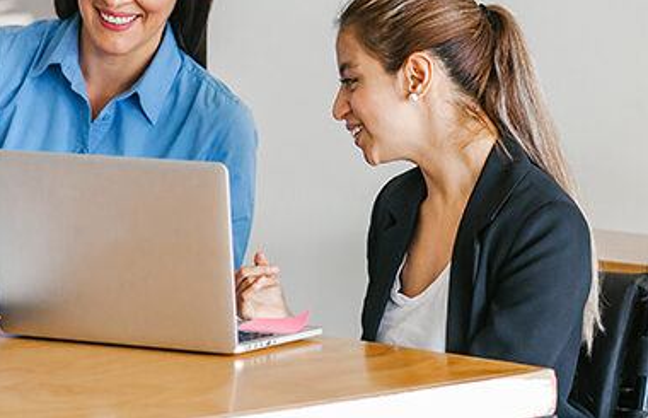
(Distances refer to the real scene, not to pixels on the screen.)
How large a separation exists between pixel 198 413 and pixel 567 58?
176cm

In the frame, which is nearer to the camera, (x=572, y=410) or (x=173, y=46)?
(x=572, y=410)

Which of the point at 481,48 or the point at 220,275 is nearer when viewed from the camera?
the point at 220,275

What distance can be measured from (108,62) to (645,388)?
814 mm

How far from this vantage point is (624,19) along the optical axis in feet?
10.3

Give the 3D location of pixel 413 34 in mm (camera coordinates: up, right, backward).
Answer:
(198, 102, -2241)

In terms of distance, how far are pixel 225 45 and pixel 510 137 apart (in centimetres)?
164

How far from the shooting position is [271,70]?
3.74 metres

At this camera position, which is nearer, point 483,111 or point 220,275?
point 220,275

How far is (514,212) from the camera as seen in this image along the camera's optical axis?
84.1 inches

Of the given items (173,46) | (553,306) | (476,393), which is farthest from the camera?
(173,46)

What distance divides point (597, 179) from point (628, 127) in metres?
0.10

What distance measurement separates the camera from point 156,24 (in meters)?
2.52

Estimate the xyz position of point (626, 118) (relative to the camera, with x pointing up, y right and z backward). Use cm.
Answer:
(14, 48, -313)

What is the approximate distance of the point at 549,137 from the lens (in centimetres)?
229

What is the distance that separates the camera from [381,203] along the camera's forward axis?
238 cm

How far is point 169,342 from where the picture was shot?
1.88 m

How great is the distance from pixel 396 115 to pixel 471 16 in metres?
0.15

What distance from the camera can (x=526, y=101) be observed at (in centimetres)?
227

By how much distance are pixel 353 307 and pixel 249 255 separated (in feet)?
0.88

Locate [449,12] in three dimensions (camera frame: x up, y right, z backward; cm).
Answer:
(22, 14, -226)

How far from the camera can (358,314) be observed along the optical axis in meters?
3.57

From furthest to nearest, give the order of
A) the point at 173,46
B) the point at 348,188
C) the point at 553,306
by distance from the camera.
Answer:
1. the point at 348,188
2. the point at 173,46
3. the point at 553,306
